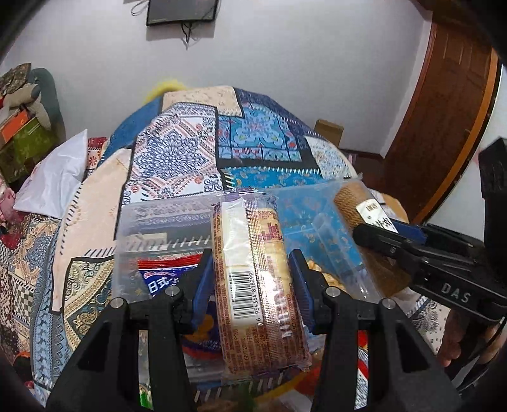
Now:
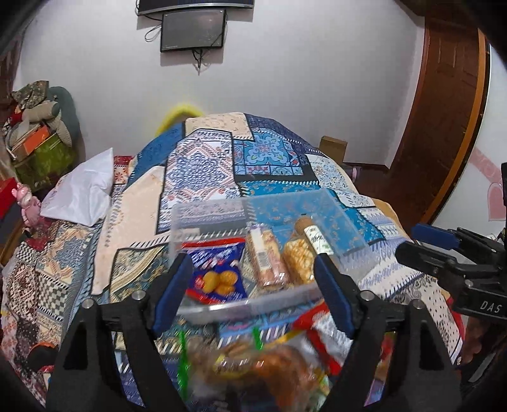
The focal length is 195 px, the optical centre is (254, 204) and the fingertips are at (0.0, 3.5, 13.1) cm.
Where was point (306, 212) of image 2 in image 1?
[309, 211]
